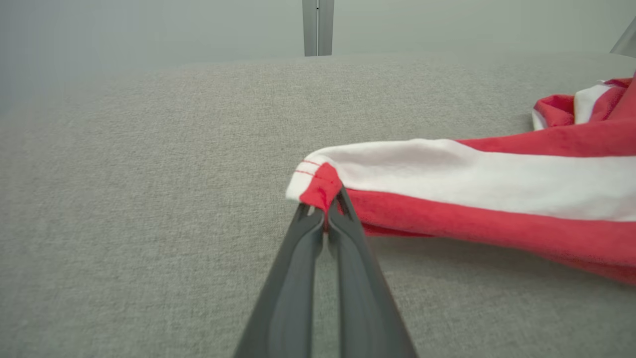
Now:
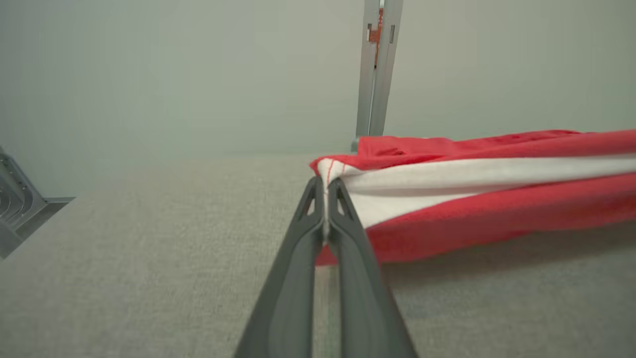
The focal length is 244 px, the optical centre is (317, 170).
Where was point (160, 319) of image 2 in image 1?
[86, 158]
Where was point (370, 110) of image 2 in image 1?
[315, 19]
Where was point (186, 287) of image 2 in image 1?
[109, 138]
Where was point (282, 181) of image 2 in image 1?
[206, 68]
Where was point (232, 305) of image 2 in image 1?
[148, 144]
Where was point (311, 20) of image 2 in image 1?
out of view
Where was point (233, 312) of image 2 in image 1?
[148, 147]
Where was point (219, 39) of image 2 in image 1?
out of view
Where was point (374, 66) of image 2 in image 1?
out of view
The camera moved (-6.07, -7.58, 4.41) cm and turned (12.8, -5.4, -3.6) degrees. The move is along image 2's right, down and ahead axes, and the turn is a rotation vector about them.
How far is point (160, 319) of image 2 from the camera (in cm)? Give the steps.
In image 1: (86, 158)
Lens distortion: too large to triangulate
Depth: about 15.6 cm
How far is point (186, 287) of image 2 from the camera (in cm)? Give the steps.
In image 1: (109, 138)
Lens distortion: too large to triangulate
Depth: about 17.5 cm
